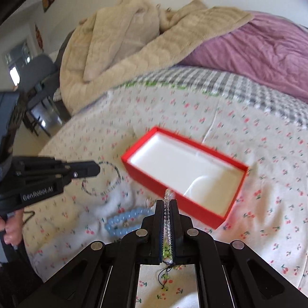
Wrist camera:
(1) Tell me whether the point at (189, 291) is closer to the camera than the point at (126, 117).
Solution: yes
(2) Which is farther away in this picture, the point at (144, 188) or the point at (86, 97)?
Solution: My answer is the point at (86, 97).
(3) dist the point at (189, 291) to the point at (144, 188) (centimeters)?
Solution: Somewhere around 18.1 centimeters.
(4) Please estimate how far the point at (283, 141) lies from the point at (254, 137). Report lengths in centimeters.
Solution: Best guess: 7.9 centimeters.
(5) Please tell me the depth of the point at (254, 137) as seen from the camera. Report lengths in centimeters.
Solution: Somewhere near 27.4 centimeters.
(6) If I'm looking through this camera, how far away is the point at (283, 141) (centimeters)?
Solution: Around 24.0 centimeters.
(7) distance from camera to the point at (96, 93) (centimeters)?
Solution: Looks like 53.4 centimeters.
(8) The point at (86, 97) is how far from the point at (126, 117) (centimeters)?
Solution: I get 33.5 centimeters.
